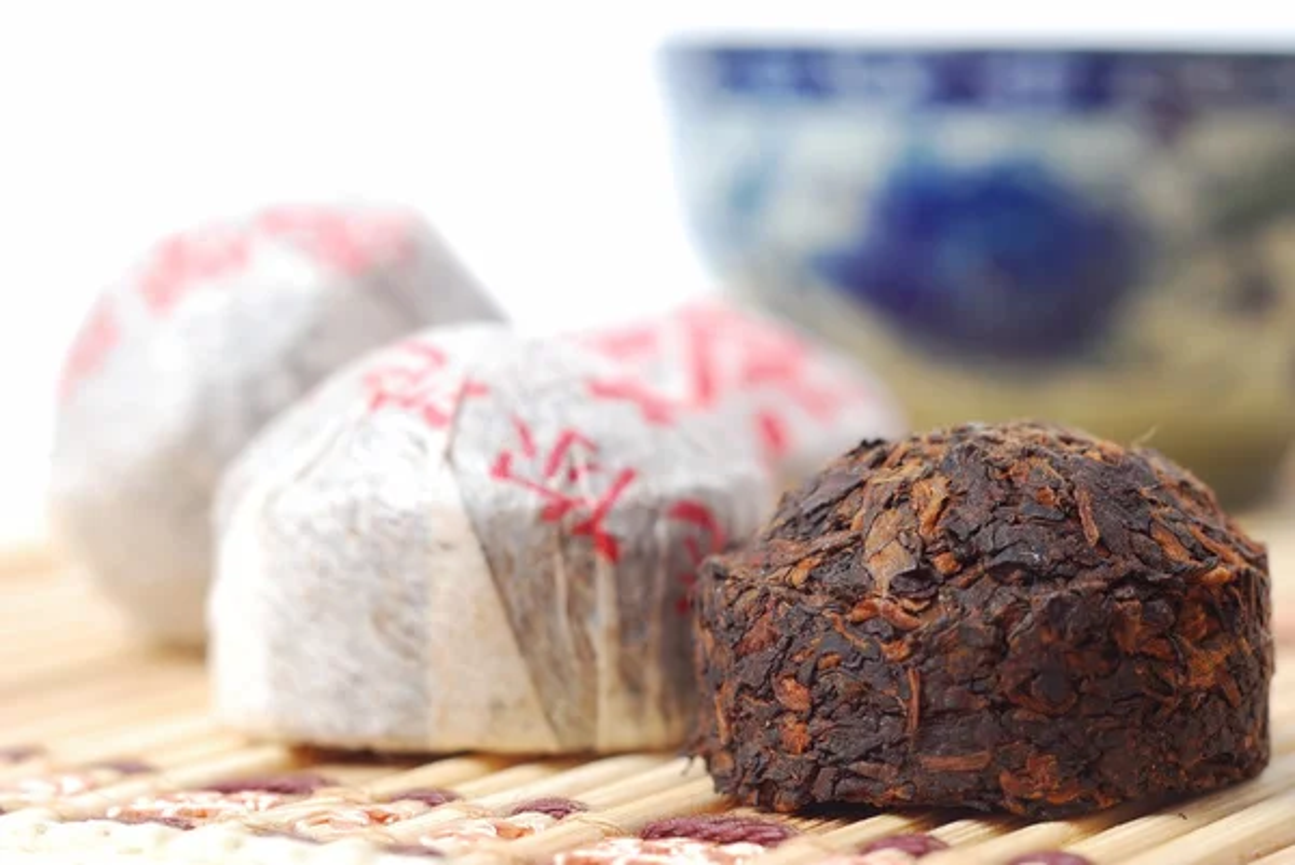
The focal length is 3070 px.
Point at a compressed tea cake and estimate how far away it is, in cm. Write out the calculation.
Pixel: (987, 630)
Edge pixels: (698, 648), (1268, 613)
Size in pixels = √((1268 - 698)² + (648 - 613)²) = 571 px
Actual size ≈ 2.9 cm
Depth = focal length × actual size / size in pixels = 3070 × 2.9 / 571 = 15.6 cm
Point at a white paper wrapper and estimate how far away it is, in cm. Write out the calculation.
Pixel: (471, 555)
Edge pixels: (212, 598), (765, 503)
Size in pixels = √((765 - 212)² + (598 - 503)²) = 561 px
Actual size ≈ 3.1 cm
Depth = focal length × actual size / size in pixels = 3070 × 3.1 / 561 = 17.0 cm
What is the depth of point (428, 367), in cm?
17.9
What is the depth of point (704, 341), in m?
0.232
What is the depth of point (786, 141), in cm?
24.7
